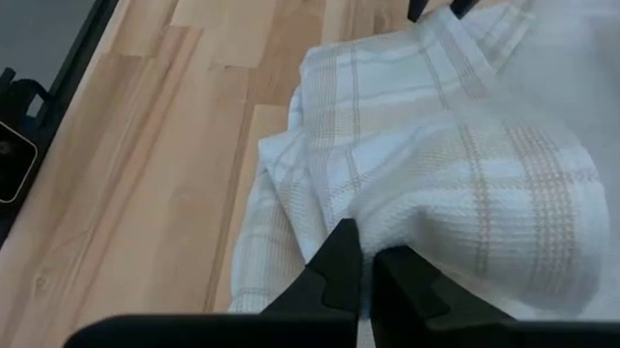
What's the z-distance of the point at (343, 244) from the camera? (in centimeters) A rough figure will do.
9 centimeters.
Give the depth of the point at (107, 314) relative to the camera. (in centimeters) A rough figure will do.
22 centimeters.
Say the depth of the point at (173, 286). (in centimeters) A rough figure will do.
23 centimeters.
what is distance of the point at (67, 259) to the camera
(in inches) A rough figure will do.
9 inches.
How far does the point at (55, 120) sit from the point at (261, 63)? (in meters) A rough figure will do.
0.16 meters.
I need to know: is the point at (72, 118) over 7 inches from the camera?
Yes.
